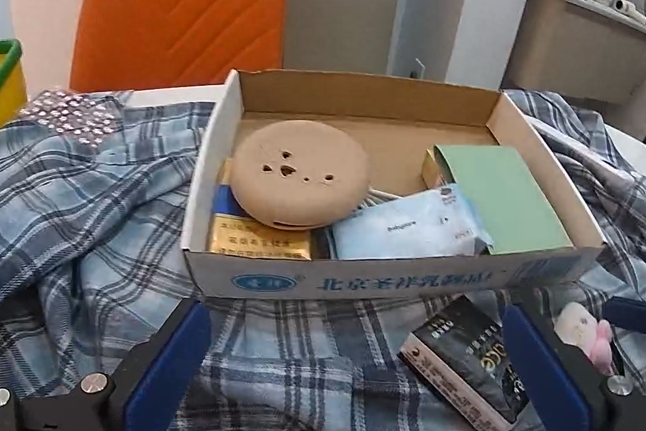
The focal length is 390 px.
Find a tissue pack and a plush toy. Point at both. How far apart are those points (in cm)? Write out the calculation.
Tissue pack: at (410, 227), depth ≈ 19.7 cm
Plush toy: at (584, 329), depth ≈ 16.8 cm
Difference across the image ≈ 10.8 cm
Depth difference = 19.7 − 16.8 = 2.9 cm
Distance = √(difference across the image² + depth difference²) = √(10.8² + 2.9²) = 11.2 cm
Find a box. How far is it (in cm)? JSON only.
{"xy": [394, 276], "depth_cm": 18.5}
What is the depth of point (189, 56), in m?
0.50
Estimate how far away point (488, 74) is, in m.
1.25
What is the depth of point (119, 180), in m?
0.23
